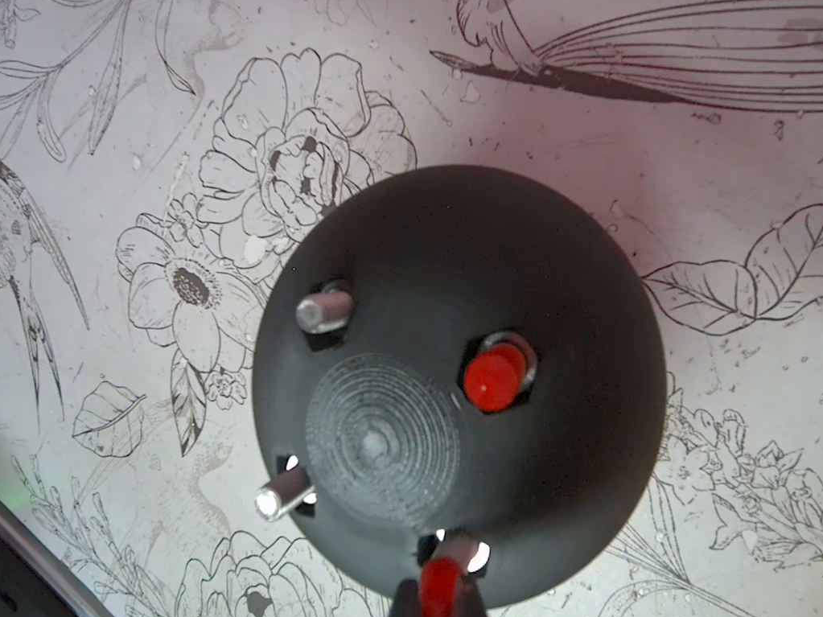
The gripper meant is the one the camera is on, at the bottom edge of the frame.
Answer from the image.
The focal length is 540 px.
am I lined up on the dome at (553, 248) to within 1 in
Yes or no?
No
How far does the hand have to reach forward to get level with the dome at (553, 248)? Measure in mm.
Depth-wise, along the approach, the dome at (553, 248) lies in front of the fingers by 54 mm.
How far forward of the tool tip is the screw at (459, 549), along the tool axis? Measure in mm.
To be level with the screw at (459, 549), the gripper must still advance 15 mm.
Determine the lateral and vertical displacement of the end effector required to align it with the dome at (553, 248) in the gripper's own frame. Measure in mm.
To center the dome at (553, 248) on the tool axis, the gripper moves 27 mm right and 43 mm up.
